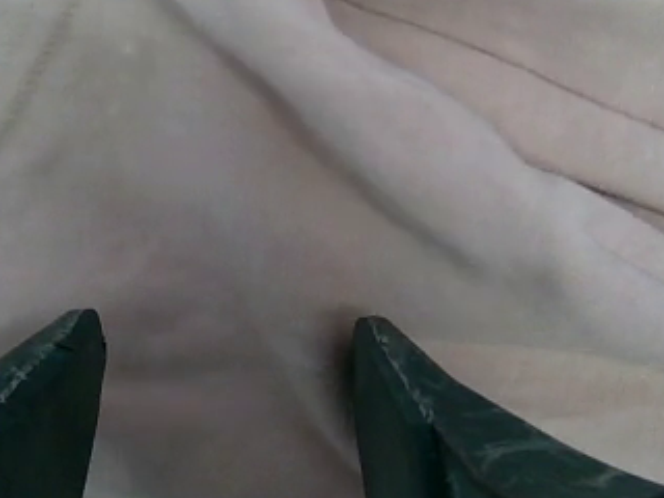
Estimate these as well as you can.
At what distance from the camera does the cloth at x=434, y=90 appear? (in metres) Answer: 0.160
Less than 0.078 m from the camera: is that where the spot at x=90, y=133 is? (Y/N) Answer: N.
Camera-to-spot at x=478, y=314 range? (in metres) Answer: 0.161
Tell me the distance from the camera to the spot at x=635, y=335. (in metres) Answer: 0.160
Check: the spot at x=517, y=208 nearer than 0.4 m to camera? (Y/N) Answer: Y.
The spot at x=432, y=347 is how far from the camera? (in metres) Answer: 0.161
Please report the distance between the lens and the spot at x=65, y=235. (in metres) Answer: 0.160
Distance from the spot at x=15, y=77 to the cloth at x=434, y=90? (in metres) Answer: 0.082
